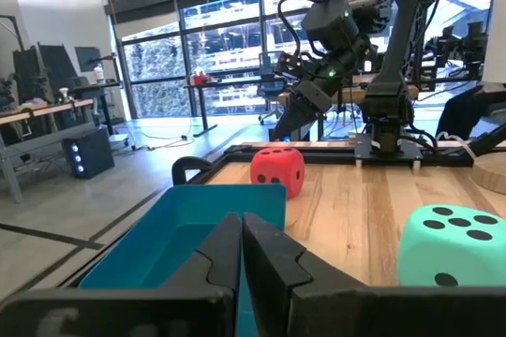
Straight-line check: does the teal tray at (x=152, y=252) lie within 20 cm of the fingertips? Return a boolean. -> False
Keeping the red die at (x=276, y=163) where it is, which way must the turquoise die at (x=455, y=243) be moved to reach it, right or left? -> Left
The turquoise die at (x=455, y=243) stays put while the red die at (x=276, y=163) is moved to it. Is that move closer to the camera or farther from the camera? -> Closer
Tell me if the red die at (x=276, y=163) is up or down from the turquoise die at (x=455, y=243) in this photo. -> Up
